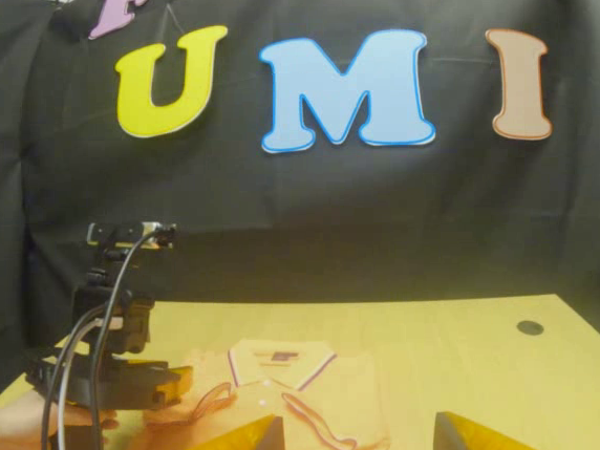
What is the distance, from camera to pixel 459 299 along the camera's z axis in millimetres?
630

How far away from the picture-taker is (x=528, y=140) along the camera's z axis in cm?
54.2

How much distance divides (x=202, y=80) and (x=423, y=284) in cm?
70.1

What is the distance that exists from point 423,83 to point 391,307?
519mm

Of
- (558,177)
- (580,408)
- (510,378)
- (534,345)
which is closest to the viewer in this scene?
(580,408)

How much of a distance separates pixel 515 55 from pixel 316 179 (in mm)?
520

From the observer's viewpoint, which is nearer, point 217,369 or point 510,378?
point 510,378

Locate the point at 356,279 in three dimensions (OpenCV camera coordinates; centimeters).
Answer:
(11.6, 12.8, 67.7)

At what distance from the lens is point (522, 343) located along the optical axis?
43.4 centimetres

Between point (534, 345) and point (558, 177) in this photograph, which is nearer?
point (534, 345)

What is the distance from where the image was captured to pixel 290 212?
2.243ft

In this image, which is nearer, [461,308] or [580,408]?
[580,408]

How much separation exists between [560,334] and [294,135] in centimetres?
66.8

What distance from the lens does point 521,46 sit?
1.586ft

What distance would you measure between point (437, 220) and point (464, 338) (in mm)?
266

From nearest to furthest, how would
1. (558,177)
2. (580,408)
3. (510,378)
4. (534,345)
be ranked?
(580,408)
(510,378)
(534,345)
(558,177)

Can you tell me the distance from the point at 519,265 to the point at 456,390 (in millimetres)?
388

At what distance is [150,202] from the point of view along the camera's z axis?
75.2 cm

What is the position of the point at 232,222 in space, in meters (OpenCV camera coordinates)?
(-0.147, -0.008, 0.715)

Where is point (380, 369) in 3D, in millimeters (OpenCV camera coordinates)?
(113, 240, 437)

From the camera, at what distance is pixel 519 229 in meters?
0.58

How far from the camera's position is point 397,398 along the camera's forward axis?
0.37 m

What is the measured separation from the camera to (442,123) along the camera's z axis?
1.912ft
